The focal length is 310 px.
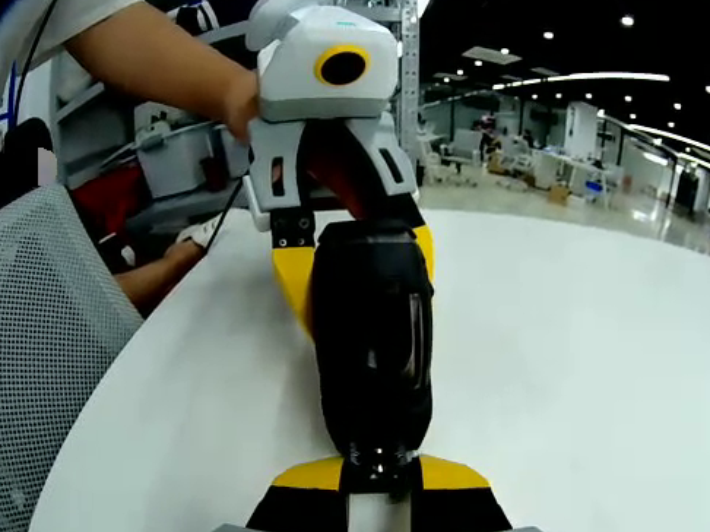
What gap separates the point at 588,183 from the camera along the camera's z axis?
349.7 centimetres

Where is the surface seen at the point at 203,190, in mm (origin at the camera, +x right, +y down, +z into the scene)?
(-602, -311, 1108)

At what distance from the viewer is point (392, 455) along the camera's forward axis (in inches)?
4.12

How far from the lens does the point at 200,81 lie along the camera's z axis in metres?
0.200

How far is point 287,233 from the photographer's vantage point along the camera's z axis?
0.524 feet

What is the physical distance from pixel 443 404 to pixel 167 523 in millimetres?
154

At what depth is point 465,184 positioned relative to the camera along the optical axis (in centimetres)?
399.8

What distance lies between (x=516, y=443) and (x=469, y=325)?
0.326 ft

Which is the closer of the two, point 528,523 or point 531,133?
point 528,523

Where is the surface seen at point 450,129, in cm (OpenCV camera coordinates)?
(164.8, -249.9, 500.0)

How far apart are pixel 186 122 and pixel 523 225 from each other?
3.972 feet

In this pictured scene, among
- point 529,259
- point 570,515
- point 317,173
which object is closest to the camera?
point 570,515

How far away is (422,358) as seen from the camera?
10.7 cm

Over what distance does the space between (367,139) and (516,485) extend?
203mm

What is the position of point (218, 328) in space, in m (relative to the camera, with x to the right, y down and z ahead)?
(-0.104, 0.044, 0.215)

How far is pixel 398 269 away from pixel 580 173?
16.040ft

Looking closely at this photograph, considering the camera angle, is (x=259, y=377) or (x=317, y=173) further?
(x=317, y=173)

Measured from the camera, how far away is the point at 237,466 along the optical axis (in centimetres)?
11.5

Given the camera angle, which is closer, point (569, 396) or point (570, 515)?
point (570, 515)

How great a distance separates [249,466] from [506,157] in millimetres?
5207

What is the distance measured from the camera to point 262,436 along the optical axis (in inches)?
5.19

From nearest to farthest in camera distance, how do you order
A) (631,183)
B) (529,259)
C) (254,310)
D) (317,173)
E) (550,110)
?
(317,173) → (254,310) → (529,259) → (631,183) → (550,110)

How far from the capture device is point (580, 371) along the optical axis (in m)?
0.151
